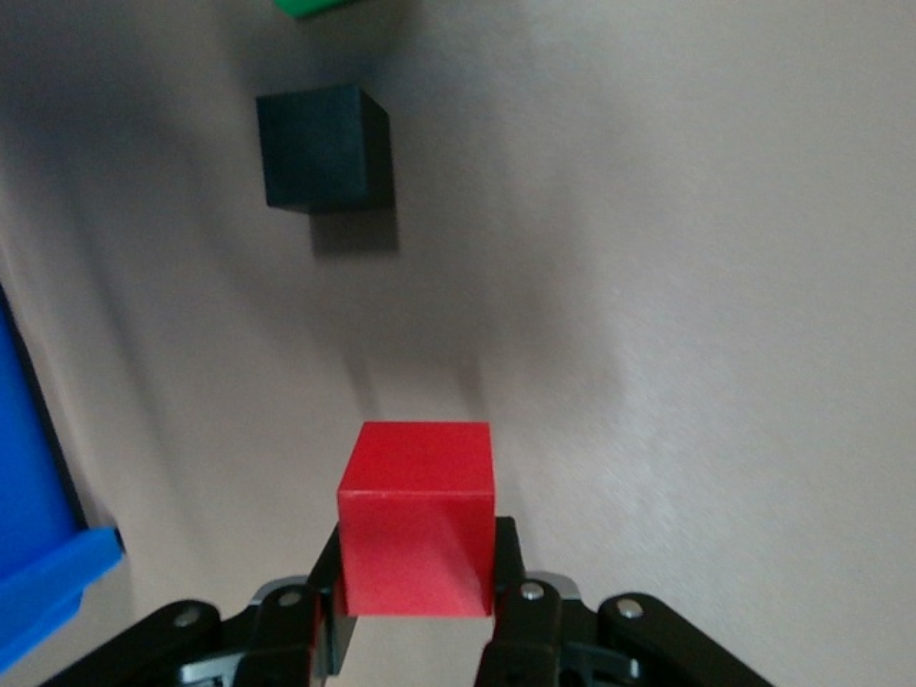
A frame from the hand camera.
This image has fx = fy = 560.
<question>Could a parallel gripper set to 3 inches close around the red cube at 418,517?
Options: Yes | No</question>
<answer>Yes</answer>
